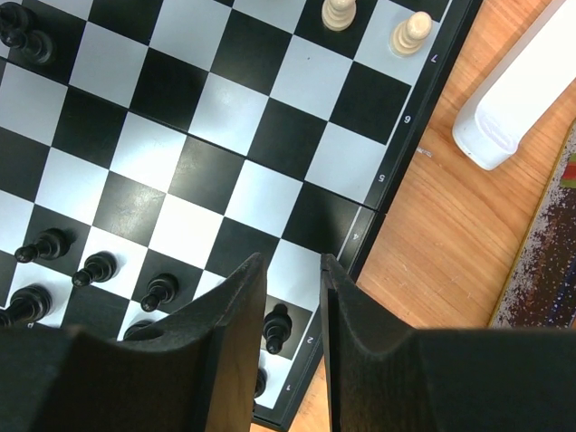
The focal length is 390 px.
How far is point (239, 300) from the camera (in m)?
0.097
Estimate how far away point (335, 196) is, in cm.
20.0
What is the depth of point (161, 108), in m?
0.193
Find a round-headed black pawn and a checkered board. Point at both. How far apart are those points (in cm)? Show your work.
Round-headed black pawn: pixel (99, 269), depth ≈ 19.8 cm
Checkered board: pixel (206, 142), depth ≈ 19.6 cm
Offset in the image plane ≈ 8.5 cm
Depth offset = 19.8 − 19.6 = 0.2 cm
Straight-line distance = √(offset in the image plane² + depth offset²) = √(8.5² + 0.2²) = 8.5 cm
